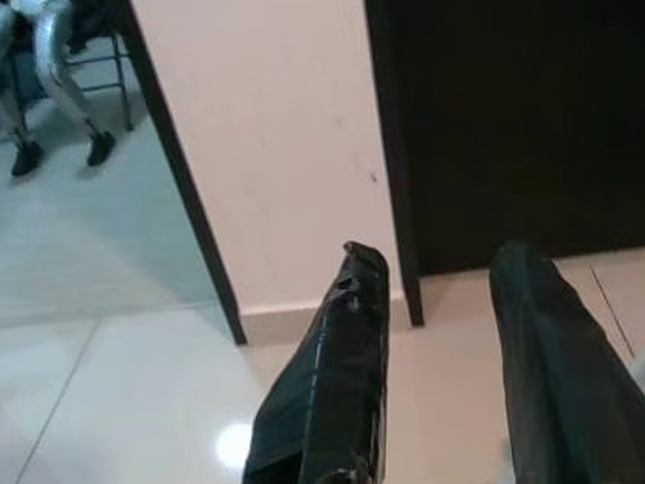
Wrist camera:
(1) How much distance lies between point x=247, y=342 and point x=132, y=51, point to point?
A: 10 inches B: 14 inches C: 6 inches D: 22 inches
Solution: D
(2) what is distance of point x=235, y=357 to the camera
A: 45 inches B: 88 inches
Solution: A
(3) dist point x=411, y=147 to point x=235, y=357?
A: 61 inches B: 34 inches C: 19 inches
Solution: C
